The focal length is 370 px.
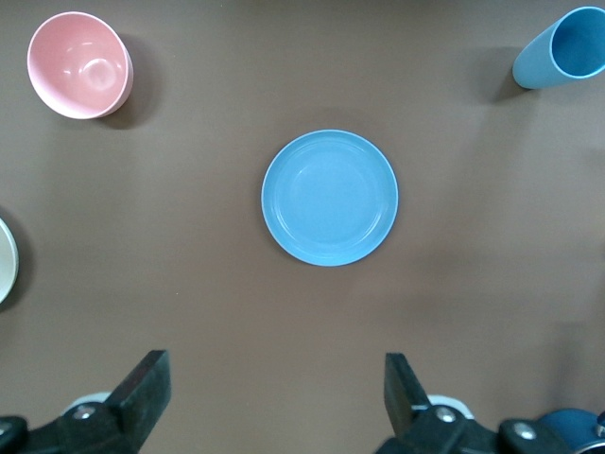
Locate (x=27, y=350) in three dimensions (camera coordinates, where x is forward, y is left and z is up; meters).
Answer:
(0.597, 0.457, -0.201)

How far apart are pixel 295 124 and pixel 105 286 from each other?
39.3 cm

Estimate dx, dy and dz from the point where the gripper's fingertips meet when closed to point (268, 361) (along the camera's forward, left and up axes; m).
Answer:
(0.429, 0.048, -0.157)

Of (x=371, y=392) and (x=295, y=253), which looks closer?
(x=295, y=253)

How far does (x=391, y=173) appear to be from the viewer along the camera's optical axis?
1.735ft

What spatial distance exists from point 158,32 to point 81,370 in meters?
0.548

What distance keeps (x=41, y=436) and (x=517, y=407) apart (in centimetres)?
69.4

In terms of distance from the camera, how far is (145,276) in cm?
57.6

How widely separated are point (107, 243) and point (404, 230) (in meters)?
0.462

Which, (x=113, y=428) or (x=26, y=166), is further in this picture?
(x=26, y=166)

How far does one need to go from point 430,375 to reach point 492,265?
0.203m

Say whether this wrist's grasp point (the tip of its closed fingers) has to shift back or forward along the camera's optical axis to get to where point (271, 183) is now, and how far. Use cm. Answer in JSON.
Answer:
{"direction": "forward", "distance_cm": 37.5}

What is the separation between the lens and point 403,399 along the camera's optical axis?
119mm

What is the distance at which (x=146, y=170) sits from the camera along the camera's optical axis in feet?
1.816

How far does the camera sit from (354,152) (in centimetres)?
53.7

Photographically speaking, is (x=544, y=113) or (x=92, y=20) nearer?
(x=92, y=20)

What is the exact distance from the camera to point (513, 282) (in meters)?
0.568

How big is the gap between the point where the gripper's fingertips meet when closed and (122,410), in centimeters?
6.9

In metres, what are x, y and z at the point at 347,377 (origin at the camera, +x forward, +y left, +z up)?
(0.595, -0.069, -0.243)

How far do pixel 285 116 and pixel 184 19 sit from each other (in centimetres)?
20.0

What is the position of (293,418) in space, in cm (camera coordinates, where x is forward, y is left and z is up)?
(60.7, 1.9, -31.7)

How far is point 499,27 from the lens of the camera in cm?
51.9

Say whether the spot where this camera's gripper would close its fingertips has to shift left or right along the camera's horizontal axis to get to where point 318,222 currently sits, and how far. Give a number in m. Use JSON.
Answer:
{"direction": "right", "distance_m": 0.031}

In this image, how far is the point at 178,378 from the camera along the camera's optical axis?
0.600 metres

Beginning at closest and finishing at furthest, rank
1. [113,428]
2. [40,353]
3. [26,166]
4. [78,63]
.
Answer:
[113,428] → [78,63] → [26,166] → [40,353]

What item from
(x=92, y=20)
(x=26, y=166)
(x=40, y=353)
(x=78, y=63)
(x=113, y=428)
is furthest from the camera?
(x=40, y=353)

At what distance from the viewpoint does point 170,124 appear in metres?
0.544
